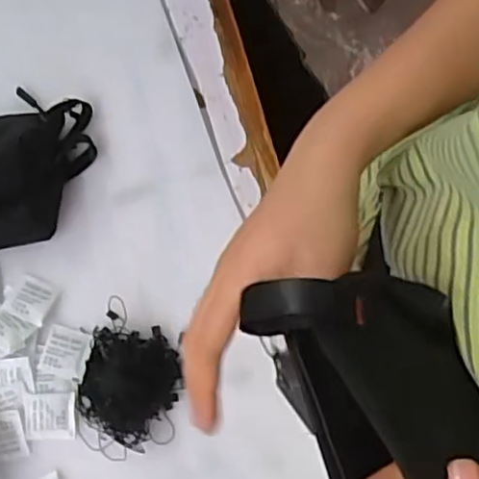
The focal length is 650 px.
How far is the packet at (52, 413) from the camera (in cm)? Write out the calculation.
Edges: (23, 416), (75, 416)
Actual span ≈ 4.4 cm
Span in pixels = 75 - 23 = 52 px
Depth = focal length * actual span / span in pixels = 650 * 4.4 / 52 = 55.0 cm
